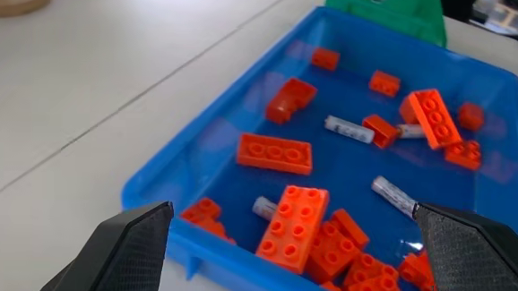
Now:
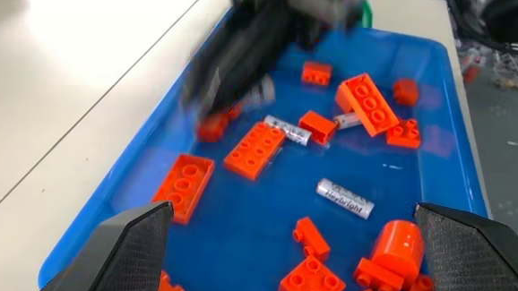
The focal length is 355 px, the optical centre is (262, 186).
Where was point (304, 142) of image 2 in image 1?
[366, 140]
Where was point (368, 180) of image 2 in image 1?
[423, 188]
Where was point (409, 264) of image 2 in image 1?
hidden
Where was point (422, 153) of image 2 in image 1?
[480, 175]
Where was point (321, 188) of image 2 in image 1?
[376, 184]
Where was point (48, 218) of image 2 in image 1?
[119, 158]
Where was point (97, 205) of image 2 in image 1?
[178, 145]
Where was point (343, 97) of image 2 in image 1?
[410, 107]
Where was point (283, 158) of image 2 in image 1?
[343, 152]
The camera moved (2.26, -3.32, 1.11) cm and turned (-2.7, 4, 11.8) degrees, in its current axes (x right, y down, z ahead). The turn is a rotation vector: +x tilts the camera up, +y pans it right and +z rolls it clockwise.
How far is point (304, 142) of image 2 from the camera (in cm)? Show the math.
In image 1: (366, 140)
Lens distortion: small
With the camera's turn undone = (366, 140) rotated by (2.7, -4, -11.8) degrees = (327, 106)
Disparity in y = 106 - 142 = -36 px
Pixels from centre = 106 - 186 = -80 px
Depth = (focal length * move down - pixels from centre * move ahead) / disparity = (355 * (-3.32) - (-80) * 1.11) / (-36) = (-1178.6 - (-88.8)) / (-36) = -1089.8 / (-36) = 30.3 cm
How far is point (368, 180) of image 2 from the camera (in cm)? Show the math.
In image 1: (423, 188)
Lens distortion: small
With the camera's turn undone = (423, 188) rotated by (2.7, -4, -11.8) degrees = (390, 142)
Disparity in y = 142 - 180 = -38 px
Pixels from centre = 142 - 186 = -44 px
Depth = (focal length * move down - pixels from centre * move ahead) / disparity = (355 * (-3.32) - (-44) * 1.11) / (-38) = (-1178.6 - (-48.84)) / (-38) = -1129.76 / (-38) = 29.7 cm
